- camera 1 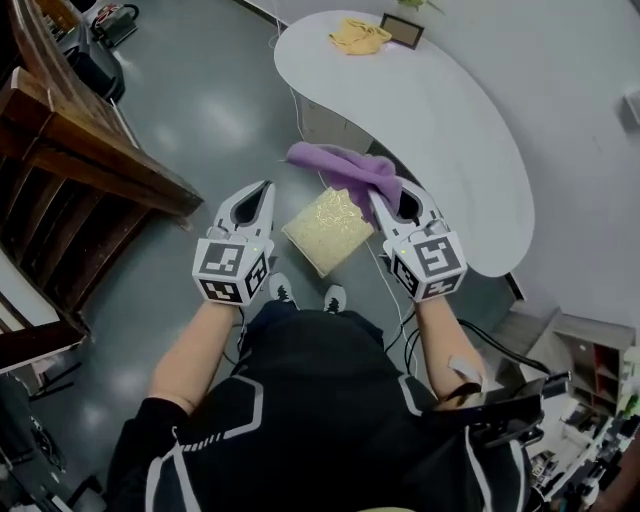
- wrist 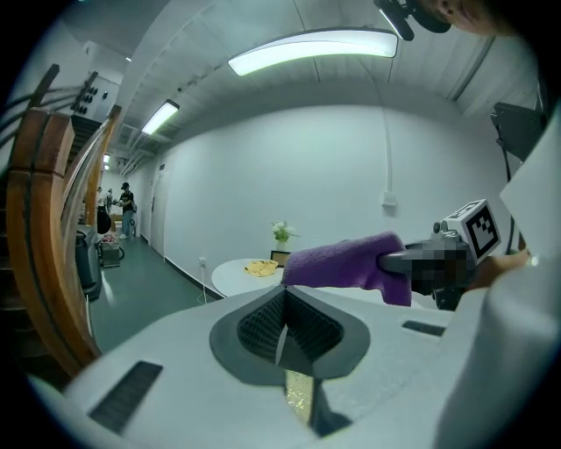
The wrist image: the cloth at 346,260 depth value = 16 centimetres.
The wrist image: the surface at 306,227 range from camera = 103 centimetres.
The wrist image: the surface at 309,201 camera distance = 102 centimetres.
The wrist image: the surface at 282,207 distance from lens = 110 centimetres.
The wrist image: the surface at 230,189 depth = 132 centimetres.
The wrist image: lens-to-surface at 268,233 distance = 115 centimetres.
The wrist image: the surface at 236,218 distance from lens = 128 centimetres.
